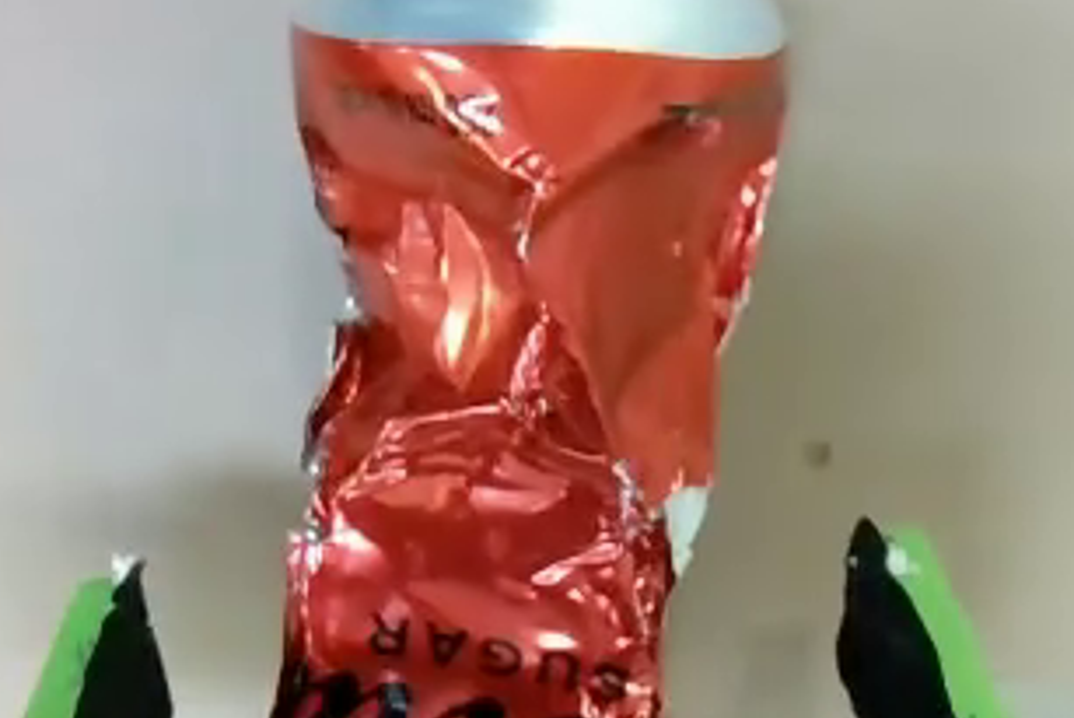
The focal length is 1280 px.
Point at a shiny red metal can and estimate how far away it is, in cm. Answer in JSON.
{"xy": [537, 138], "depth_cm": 11.0}
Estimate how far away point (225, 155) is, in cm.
16.1
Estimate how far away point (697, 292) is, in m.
0.121
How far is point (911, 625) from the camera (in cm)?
11.9
